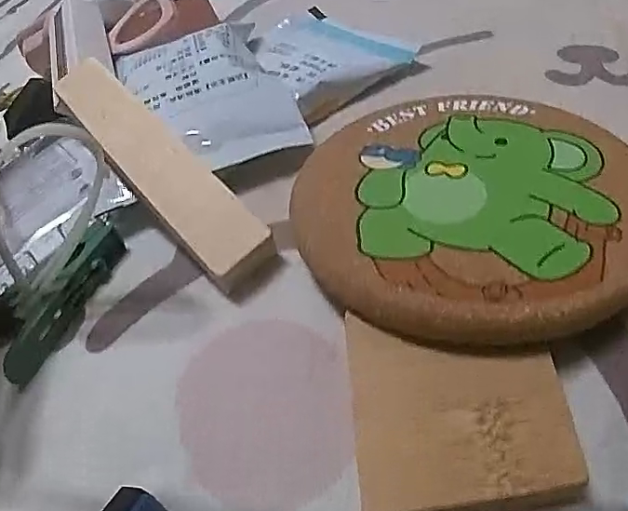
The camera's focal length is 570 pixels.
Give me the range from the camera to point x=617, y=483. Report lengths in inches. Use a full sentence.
Relative to the camera, point x=617, y=483 sits at a depth of 3.4 in.
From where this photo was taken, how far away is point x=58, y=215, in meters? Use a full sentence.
The camera is separated from point x=58, y=215 by 0.170 m.
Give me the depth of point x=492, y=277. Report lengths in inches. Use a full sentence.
From the viewpoint of this photo, point x=492, y=277 is 4.4 in away.
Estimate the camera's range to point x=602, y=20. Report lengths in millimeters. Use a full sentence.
Relative to the camera, point x=602, y=20 sits at a depth of 202 mm.
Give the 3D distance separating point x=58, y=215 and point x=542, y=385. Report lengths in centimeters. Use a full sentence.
As the crow flies, point x=58, y=215 to point x=542, y=385 is 14.8 cm.
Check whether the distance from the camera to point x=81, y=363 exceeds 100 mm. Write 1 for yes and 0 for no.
1
